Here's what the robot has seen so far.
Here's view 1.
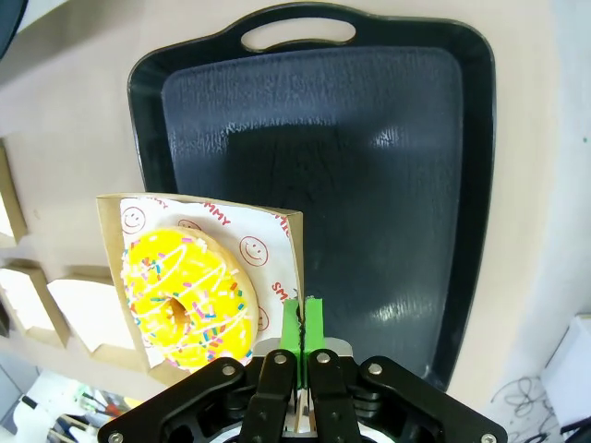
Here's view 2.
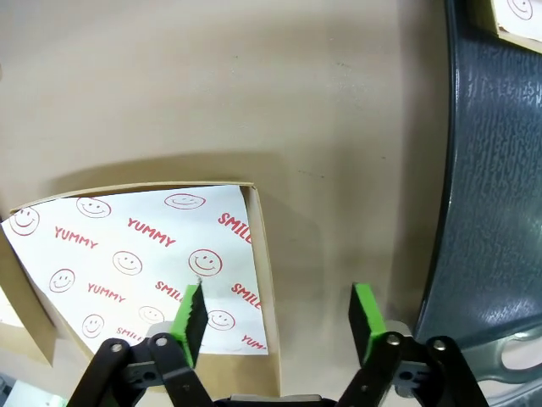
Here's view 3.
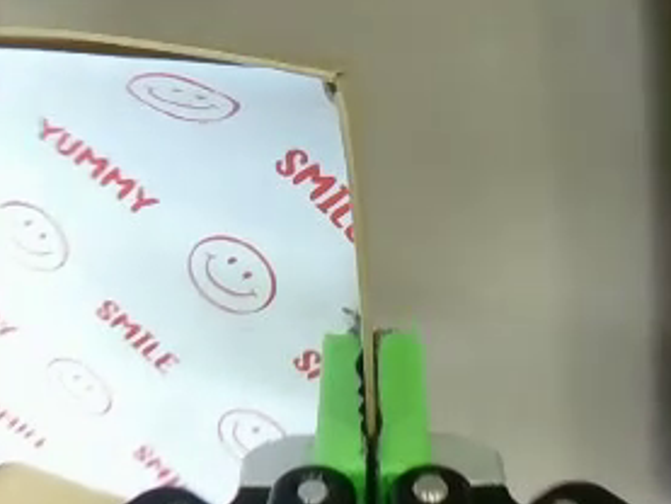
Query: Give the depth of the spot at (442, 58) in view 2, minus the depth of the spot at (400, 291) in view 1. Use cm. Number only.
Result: -20
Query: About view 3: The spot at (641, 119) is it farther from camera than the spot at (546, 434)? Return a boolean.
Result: False
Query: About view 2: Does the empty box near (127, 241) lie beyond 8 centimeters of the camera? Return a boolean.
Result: True
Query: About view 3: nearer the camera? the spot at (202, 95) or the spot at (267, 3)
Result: spot at (202, 95)
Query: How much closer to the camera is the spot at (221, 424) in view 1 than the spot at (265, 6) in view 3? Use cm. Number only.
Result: 17
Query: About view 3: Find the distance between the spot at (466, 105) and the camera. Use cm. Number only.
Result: 27
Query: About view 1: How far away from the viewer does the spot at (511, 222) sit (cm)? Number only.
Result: 27
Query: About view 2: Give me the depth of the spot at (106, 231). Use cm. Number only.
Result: 14
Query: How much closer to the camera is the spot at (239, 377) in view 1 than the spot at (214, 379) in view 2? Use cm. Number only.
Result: 8
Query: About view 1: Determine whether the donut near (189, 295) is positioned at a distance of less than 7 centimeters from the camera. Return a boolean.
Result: False
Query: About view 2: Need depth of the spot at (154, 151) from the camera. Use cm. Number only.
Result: 13
